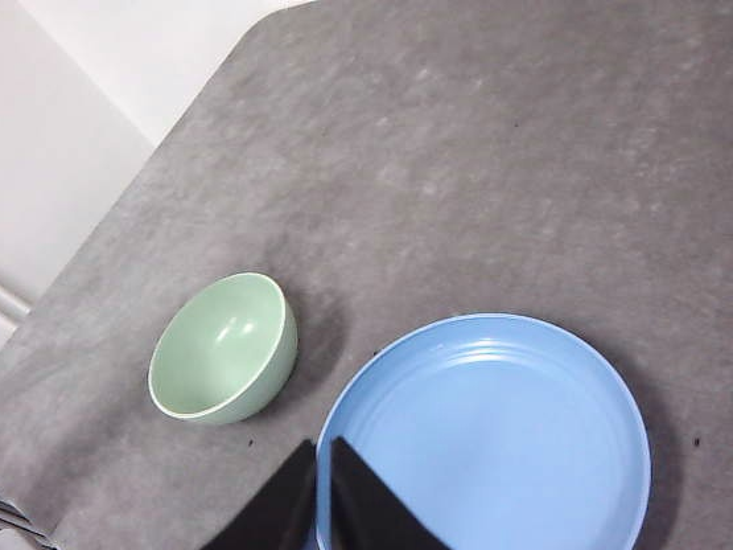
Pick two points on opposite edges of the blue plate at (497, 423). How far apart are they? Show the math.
True span ≈ 19.3 cm
Edges: (326, 421), (648, 494)
Span in pixels = √((648 - 326)² + (494 - 421)²) = 330 px
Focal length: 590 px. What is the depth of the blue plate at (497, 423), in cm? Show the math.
Distance from the camera = focal length × true span / span in pixels = 590 × 19.3 / 330 = 34.5 cm
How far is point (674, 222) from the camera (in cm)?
39.0
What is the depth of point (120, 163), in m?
1.441
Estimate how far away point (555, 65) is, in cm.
53.7
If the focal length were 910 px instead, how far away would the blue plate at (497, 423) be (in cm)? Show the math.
Distance from the camera = focal length × true span / span in pixels = 910 × 19.3 / 330 = 53.2 cm
